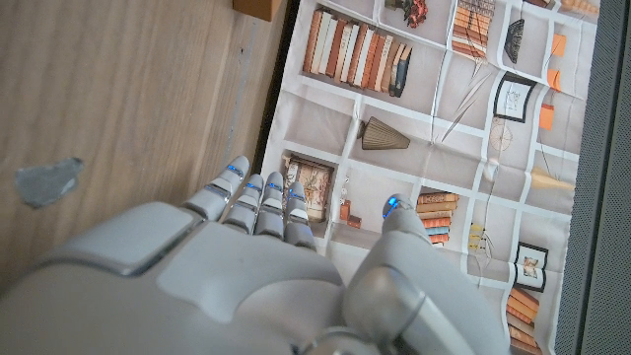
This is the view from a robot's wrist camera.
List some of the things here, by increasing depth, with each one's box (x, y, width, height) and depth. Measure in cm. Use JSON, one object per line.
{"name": "brown cardboard box", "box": [340, 200, 10, 21], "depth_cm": 53.7}
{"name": "bookshelf print fabric sheet", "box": [262, 0, 336, 354], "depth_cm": 57.4}

